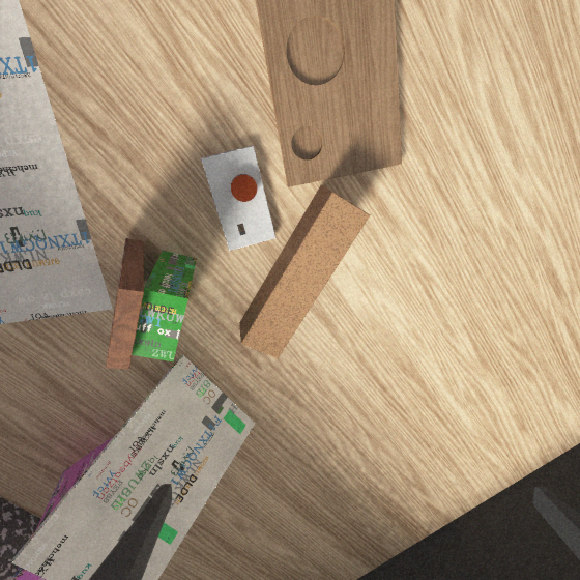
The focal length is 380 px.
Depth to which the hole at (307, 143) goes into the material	7mm
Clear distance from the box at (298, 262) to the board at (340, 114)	5mm
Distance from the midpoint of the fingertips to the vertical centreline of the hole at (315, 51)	162mm
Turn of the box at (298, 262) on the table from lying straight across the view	59 deg
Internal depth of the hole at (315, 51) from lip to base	5mm
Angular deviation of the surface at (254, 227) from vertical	90 deg
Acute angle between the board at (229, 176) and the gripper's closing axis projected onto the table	76 deg
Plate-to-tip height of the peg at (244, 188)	9mm
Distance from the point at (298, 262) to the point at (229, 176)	109mm
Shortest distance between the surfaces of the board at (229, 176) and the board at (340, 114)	25mm
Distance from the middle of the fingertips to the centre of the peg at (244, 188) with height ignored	35mm
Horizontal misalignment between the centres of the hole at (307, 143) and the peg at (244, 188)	76mm
